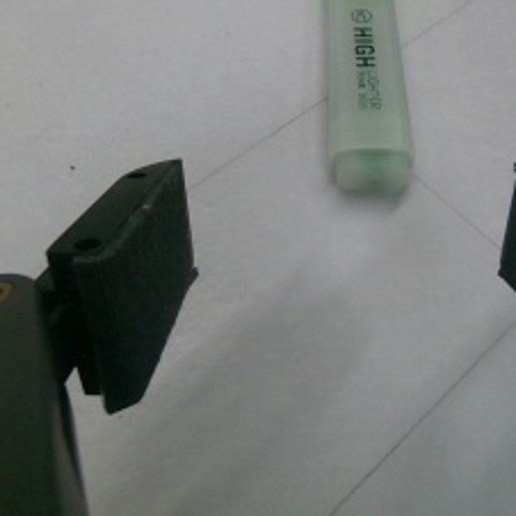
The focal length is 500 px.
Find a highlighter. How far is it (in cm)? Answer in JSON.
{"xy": [368, 94], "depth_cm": 15.4}
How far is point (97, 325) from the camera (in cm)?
7.5
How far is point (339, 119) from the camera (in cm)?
15.2
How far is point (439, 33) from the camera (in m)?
0.19
